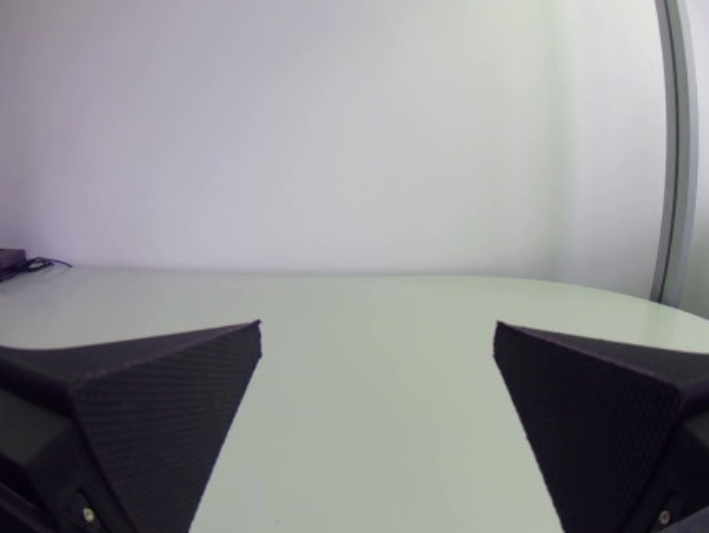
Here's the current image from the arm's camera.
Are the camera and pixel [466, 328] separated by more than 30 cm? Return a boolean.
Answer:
True
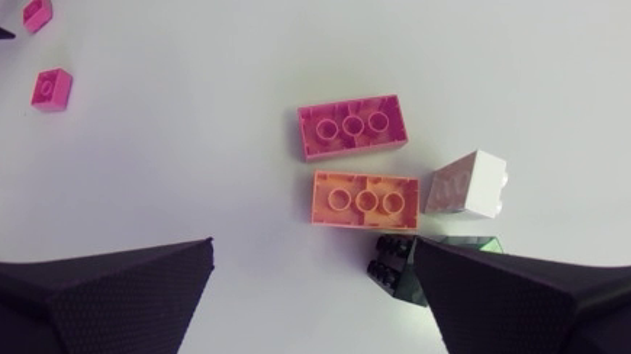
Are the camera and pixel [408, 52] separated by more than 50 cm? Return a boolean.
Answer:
False
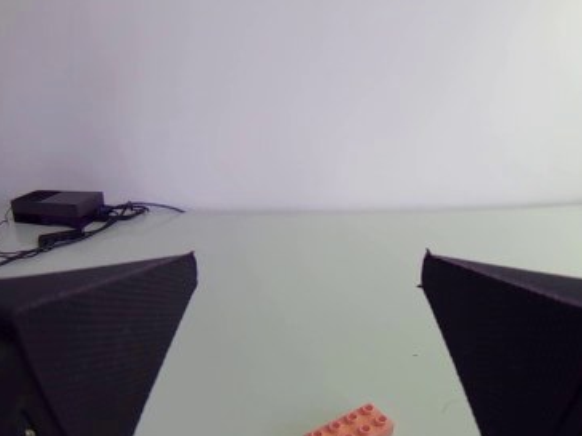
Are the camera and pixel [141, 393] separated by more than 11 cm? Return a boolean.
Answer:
False
